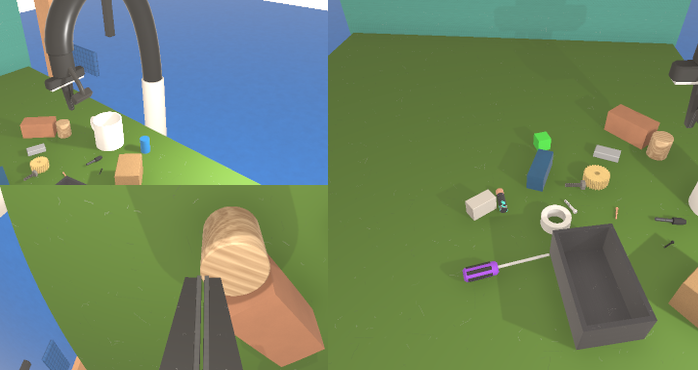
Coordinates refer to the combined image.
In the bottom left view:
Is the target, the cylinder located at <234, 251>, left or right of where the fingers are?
right
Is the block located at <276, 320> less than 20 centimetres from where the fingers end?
Yes.
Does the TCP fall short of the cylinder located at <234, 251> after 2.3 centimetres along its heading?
Yes.
